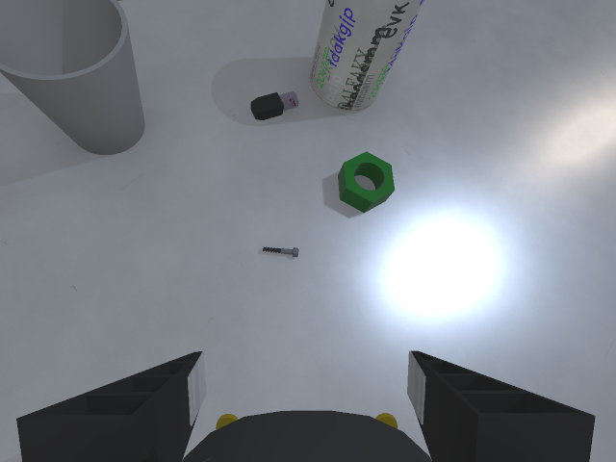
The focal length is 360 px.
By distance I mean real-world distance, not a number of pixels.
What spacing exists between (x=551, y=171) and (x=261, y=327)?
30.0 cm

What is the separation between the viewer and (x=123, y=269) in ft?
0.802

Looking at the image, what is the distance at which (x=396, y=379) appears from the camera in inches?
9.77

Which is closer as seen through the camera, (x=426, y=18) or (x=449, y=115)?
(x=449, y=115)

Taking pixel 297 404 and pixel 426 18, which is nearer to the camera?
pixel 297 404

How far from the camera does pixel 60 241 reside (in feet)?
0.800

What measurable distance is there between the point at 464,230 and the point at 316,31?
23.4cm

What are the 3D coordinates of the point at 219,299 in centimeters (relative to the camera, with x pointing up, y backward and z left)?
(-4.7, -24.8, 6.0)

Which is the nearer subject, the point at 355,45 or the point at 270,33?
the point at 355,45

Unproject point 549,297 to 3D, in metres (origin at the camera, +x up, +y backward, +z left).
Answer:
(-0.053, -0.290, -0.193)

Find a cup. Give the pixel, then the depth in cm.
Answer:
[70, 46], 24.3 cm

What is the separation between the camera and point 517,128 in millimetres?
351

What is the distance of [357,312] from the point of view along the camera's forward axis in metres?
0.260

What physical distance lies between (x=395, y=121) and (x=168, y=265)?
0.227 meters

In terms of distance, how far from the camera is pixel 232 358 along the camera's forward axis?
0.236 meters

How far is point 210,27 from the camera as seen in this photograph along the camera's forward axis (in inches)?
13.05

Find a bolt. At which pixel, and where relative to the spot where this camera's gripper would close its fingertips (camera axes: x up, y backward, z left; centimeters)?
[283, 250], offset (4.0, -12.2, 1.7)

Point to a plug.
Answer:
(273, 105)

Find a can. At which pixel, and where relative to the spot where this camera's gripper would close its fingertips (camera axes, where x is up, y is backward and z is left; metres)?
(359, 49), offset (0.184, -0.119, -0.037)

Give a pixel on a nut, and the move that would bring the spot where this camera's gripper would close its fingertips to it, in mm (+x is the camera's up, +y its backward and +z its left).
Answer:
(371, 171), offset (102, -153, -51)

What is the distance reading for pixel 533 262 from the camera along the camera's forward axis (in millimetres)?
300

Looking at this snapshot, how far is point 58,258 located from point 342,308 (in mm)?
194
